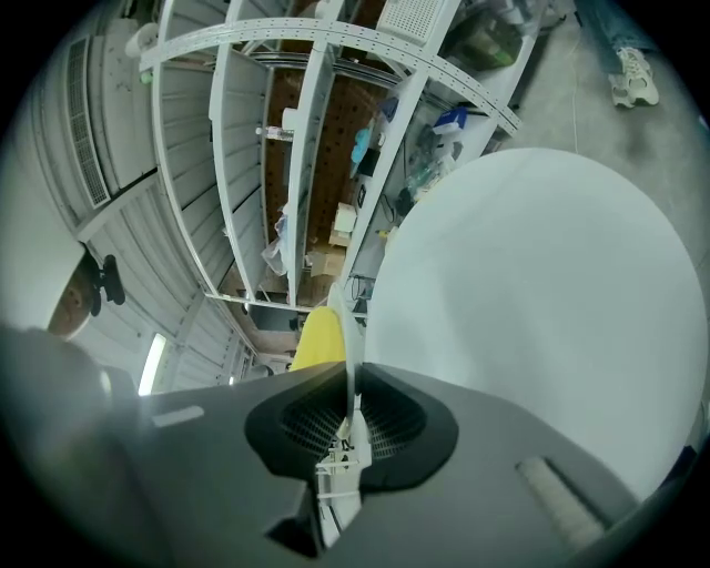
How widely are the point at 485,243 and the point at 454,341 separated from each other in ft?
0.35

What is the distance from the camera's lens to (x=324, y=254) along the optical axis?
1179mm

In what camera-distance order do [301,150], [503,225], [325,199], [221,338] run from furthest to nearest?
[221,338] → [325,199] → [301,150] → [503,225]

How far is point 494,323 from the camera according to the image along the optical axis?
4.81 inches

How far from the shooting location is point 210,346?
2659mm

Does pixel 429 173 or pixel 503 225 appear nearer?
pixel 503 225

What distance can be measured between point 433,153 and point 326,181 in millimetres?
848

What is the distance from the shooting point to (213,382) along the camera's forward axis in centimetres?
273.9

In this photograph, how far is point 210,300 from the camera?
8.024 ft

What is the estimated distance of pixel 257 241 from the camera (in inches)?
56.89

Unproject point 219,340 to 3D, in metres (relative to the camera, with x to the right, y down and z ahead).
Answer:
(-3.103, 1.285, 3.012)

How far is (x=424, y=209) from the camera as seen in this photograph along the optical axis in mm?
247

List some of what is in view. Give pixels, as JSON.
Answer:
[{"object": "plate", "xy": [350, 333]}, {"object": "table", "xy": [531, 288]}, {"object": "corn", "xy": [320, 340]}]

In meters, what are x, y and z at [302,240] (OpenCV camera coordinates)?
(-0.548, -0.412, 1.572)

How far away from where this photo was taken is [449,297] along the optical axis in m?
0.18

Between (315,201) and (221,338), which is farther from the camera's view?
(221,338)

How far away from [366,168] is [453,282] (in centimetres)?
85.1

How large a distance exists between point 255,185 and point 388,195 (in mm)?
1089
